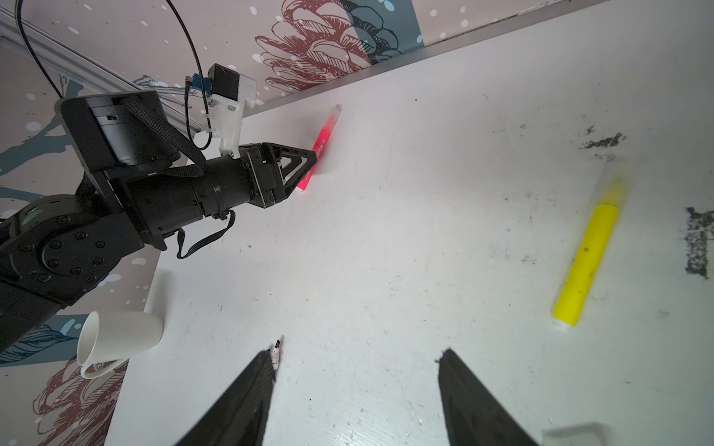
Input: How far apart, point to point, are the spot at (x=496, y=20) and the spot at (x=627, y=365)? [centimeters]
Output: ~35.9cm
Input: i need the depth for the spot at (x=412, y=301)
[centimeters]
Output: ~26.8cm
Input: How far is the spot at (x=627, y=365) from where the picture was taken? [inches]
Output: ~7.1in
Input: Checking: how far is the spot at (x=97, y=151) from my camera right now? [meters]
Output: ~0.196m
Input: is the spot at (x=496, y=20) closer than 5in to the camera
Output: no
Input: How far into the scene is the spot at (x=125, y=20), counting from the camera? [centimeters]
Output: ~41.6cm
